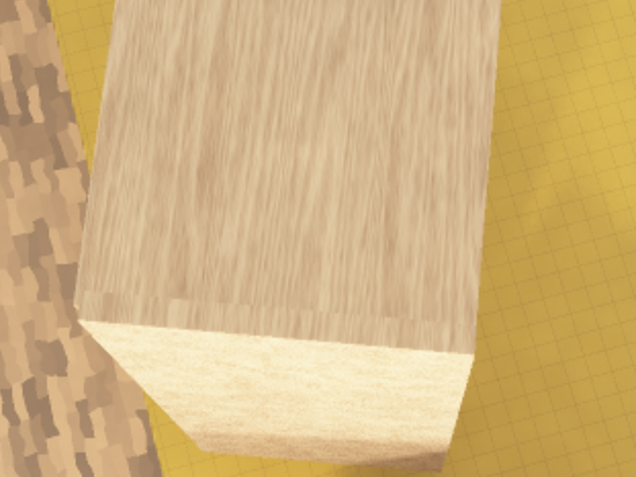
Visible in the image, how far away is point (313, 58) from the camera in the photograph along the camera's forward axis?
89.8 centimetres

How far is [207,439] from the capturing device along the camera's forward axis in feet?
4.372

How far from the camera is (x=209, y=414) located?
3.877 ft

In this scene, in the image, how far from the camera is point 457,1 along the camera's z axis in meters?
0.904

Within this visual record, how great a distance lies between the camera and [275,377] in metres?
0.986

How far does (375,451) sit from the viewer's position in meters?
1.305

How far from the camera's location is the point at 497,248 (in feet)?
4.814

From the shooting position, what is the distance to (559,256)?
1.462 m

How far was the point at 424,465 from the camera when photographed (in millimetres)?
1372
